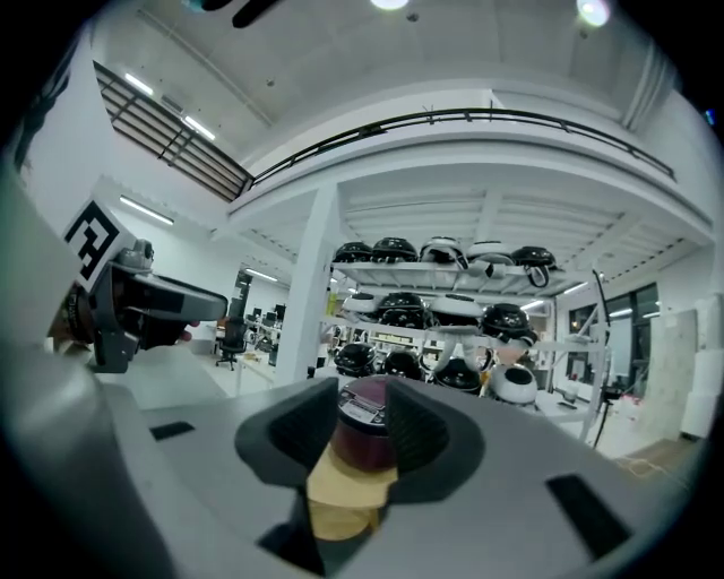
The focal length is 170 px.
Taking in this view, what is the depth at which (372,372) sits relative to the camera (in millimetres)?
1323

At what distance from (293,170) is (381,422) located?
7.744ft

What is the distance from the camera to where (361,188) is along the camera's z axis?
4.743ft

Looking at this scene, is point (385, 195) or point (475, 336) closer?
point (475, 336)

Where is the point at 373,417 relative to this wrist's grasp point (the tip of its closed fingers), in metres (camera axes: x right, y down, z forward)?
(0.033, 0.248, 0.246)

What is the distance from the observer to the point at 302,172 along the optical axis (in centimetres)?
161.8

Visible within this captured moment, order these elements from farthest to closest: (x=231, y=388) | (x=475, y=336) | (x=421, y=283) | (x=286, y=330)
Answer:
(x=231, y=388) → (x=421, y=283) → (x=286, y=330) → (x=475, y=336)

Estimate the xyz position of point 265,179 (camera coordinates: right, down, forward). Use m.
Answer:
(-1.903, -2.194, 2.708)

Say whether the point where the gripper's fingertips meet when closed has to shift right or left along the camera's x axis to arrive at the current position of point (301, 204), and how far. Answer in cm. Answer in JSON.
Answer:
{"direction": "left", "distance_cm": 69.5}

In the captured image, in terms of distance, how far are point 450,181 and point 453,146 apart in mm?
297

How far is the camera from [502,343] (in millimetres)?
743

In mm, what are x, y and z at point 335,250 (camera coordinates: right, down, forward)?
(-240, -359, 1448)

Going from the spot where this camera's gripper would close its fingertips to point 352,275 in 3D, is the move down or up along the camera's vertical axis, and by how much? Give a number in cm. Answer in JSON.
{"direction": "up", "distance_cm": 20.2}

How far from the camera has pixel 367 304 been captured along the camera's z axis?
120.7 cm

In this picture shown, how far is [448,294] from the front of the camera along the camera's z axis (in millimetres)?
976

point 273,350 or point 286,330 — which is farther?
point 273,350

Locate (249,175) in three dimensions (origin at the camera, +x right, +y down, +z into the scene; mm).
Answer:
(-2373, -2426, 2776)

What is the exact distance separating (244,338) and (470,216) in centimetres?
502.1

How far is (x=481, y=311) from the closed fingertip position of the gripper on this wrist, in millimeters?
997

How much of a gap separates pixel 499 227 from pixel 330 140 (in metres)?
2.684

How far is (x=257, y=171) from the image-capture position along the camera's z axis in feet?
12.453

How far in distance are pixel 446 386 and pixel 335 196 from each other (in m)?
1.698

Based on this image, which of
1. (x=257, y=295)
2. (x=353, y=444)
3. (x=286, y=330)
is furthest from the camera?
(x=257, y=295)

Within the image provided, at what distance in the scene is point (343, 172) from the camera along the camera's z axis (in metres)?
1.427

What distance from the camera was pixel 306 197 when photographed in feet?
5.398

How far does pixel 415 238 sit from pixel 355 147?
1.590 meters

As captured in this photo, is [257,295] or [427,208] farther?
[257,295]
